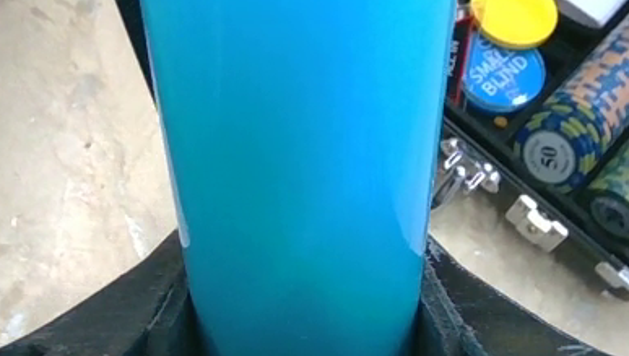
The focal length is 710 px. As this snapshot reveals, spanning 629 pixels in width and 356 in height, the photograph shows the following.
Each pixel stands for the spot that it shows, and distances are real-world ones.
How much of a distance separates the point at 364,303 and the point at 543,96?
319mm

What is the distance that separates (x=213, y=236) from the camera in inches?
3.18

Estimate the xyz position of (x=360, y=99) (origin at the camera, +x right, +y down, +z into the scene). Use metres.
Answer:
(0.004, -0.008, 0.069)

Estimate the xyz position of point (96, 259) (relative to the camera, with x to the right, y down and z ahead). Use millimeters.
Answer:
(-108, 40, 354)

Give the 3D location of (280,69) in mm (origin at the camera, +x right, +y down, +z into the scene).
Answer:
(-3, -10, 65)

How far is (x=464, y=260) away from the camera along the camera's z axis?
36.3 cm

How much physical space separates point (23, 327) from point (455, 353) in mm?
304

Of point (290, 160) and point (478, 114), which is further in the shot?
point (478, 114)

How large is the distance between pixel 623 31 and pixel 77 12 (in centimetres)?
30.8

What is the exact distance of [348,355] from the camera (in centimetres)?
9.0

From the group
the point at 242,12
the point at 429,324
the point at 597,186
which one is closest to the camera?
the point at 242,12

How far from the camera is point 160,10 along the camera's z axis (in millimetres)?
67

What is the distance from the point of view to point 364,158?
0.239 ft

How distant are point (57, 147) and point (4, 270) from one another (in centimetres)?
6.9

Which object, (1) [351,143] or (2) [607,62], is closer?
(1) [351,143]

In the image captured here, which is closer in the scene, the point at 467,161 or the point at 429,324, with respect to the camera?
the point at 429,324

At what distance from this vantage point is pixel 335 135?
7.0cm

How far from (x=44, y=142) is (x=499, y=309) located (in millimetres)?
331

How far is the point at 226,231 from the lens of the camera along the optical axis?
0.260 ft

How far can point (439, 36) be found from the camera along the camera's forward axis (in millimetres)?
71

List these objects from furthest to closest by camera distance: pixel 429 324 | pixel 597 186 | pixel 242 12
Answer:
1. pixel 597 186
2. pixel 429 324
3. pixel 242 12

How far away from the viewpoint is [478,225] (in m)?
0.37

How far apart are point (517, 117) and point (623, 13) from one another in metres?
0.10
